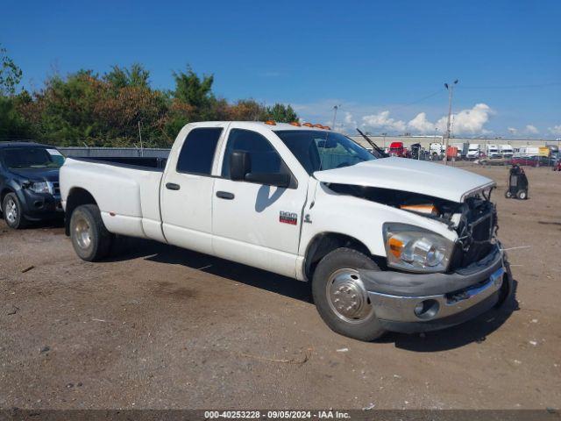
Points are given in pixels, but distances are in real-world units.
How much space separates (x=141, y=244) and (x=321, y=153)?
13.0 feet

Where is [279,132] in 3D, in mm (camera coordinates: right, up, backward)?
(-14, 825, -5230)

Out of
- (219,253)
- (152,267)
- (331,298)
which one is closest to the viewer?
(331,298)

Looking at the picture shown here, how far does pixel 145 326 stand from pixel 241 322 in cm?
90

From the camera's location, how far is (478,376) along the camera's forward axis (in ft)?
12.6

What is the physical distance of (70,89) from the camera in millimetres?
29562

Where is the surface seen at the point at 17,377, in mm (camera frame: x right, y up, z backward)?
(-1967, -1247, -3717)

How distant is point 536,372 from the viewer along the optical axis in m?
3.92

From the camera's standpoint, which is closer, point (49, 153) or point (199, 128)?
point (199, 128)

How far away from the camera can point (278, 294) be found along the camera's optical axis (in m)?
5.72

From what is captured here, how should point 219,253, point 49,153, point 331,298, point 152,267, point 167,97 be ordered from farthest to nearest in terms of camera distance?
point 167,97 → point 49,153 → point 152,267 → point 219,253 → point 331,298

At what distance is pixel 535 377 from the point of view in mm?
3836

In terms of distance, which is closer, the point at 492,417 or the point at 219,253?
the point at 492,417

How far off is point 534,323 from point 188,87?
111 ft

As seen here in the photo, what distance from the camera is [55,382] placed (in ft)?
12.0

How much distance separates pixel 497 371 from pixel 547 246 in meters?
5.36

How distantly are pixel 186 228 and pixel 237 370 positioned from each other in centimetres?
219

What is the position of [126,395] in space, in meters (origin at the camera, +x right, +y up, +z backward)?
(-1.08, -1.30, -3.50)

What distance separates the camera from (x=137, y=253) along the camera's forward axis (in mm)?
7500

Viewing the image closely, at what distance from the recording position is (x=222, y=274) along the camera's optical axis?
6.43 metres

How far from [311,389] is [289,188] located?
1929mm

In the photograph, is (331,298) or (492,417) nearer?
(492,417)

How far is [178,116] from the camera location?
104 ft
